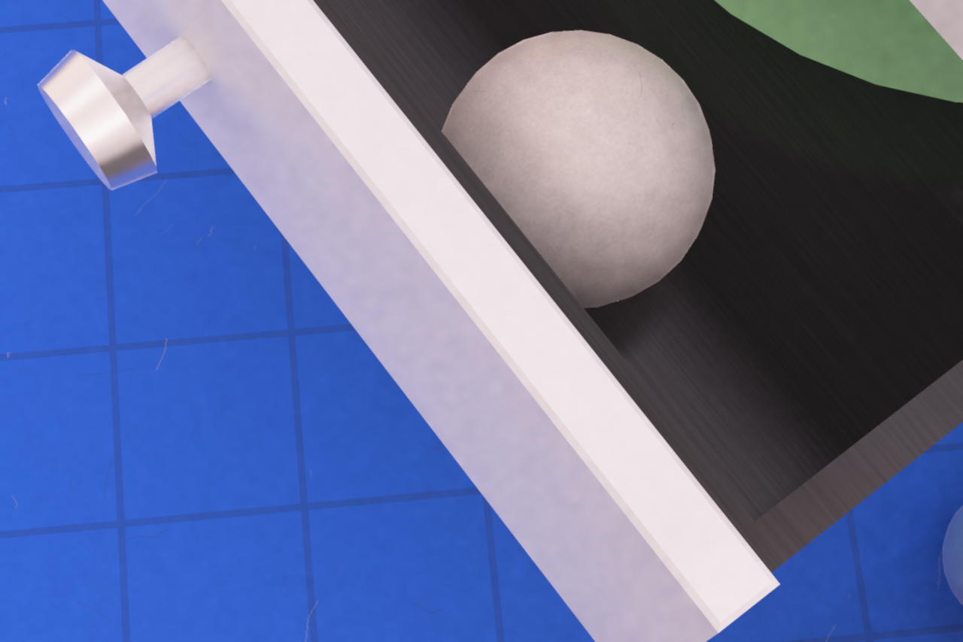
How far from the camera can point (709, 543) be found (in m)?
0.27

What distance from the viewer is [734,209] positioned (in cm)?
40.0

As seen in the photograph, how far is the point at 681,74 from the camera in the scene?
40.9cm

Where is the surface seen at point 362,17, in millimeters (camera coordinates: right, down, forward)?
(-27, -69, 409)

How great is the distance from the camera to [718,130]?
0.41 metres

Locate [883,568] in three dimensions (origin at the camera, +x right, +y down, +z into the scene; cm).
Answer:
(11.4, 7.0, 51.3)

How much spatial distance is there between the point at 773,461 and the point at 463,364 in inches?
4.01

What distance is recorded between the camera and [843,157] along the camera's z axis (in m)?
0.40

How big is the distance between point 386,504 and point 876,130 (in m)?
0.18

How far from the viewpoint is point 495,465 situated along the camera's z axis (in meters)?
0.34

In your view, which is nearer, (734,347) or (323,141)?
(323,141)

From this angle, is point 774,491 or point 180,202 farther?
point 180,202

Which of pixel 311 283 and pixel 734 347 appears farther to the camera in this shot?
pixel 311 283

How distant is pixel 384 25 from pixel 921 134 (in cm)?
12.4

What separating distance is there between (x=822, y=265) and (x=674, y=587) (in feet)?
0.46

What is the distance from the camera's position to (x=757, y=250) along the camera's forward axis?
1.304 feet

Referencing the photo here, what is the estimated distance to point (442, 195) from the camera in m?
0.28
